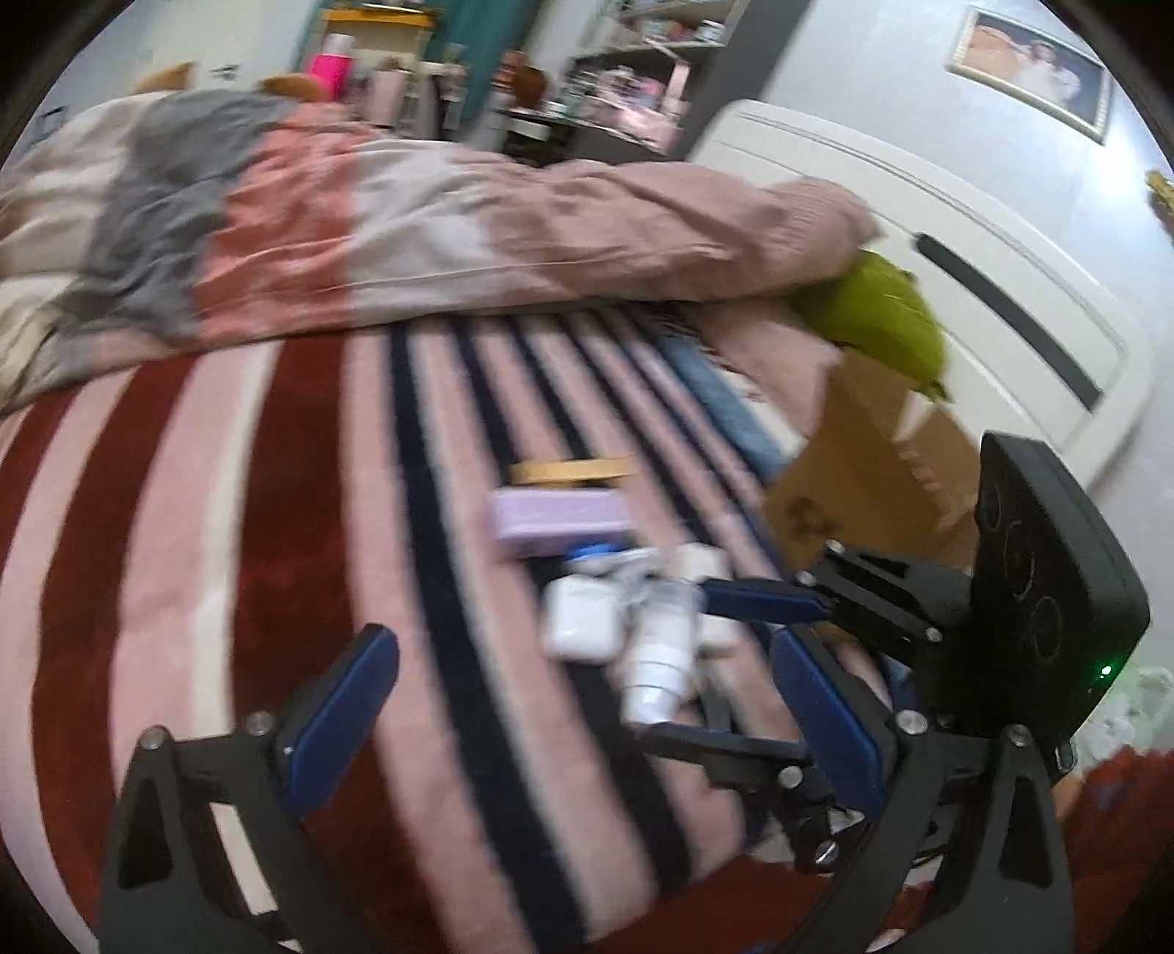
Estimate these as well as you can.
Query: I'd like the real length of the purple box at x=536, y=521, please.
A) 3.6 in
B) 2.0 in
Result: A
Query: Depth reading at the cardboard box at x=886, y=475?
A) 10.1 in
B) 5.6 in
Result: A
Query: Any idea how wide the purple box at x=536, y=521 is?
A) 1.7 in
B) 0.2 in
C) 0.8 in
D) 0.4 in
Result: A
